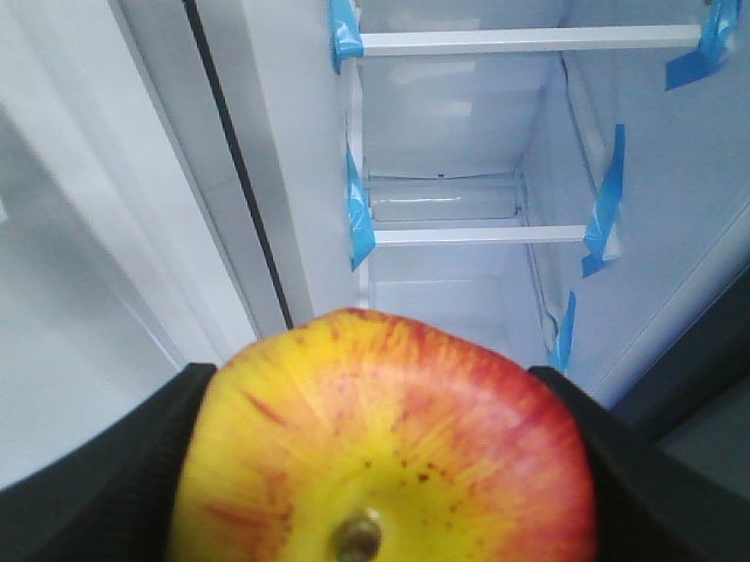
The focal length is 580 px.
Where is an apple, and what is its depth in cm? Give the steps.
Location: (363, 436)
Edges: (192, 435), (579, 435)
Size in the image = 579 - 192 = 387 px
Physical size: about 5.9 cm
Depth = focal length * physical size / size in the image = 580 * 5.9 / 387 = 8.8 cm
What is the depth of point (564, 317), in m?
0.838
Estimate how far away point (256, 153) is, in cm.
30.0
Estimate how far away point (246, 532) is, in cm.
7.8
